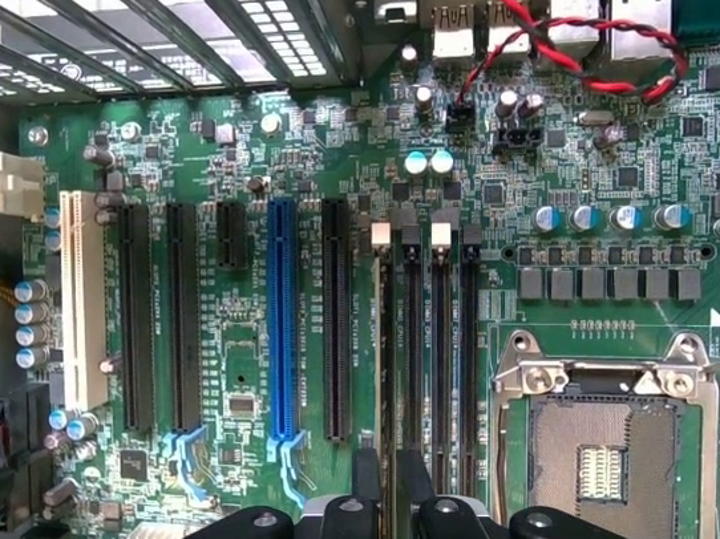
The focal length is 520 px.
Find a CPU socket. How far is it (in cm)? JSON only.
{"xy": [607, 457], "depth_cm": 18.8}
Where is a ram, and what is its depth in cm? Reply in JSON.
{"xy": [384, 344], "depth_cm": 19.8}
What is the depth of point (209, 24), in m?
0.154
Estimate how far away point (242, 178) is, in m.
0.207
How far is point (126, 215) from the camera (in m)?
0.207
